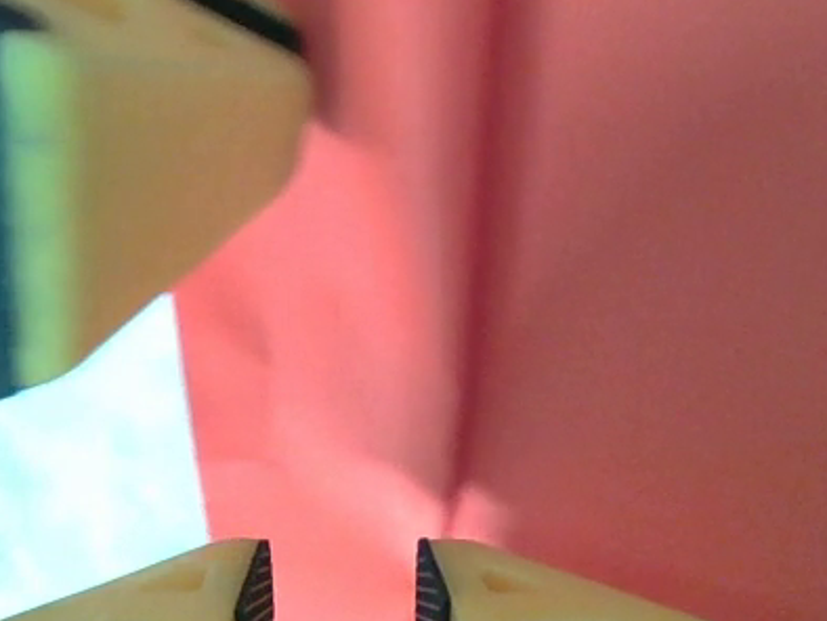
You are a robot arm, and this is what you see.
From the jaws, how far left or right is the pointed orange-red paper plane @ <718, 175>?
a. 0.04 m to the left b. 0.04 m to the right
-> b
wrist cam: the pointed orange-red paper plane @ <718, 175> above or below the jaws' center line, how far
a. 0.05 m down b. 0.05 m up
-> b
